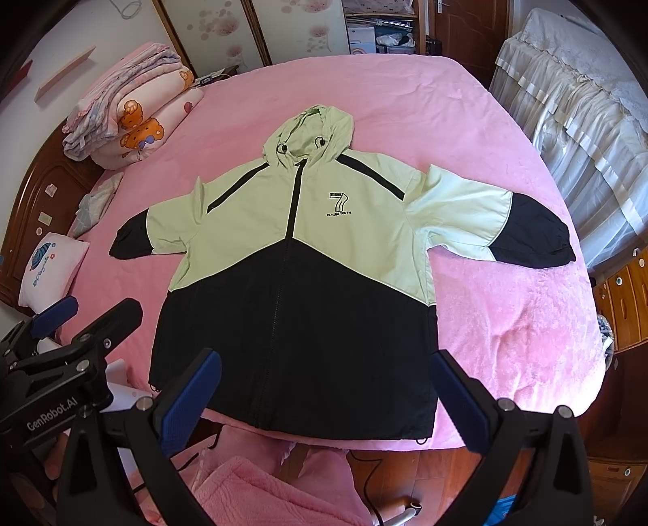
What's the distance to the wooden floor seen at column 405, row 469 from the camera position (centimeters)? Approx. 77.0 cm.
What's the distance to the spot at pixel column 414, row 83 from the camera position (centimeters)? Approx. 76.6 cm.
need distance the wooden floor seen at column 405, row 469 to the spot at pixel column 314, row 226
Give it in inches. Approx. 39.8 in.
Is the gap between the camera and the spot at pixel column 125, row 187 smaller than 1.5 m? Yes.
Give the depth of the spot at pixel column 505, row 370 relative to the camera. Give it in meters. Approx. 0.335 m.
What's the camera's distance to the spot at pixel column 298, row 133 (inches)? Approx. 24.8 in.
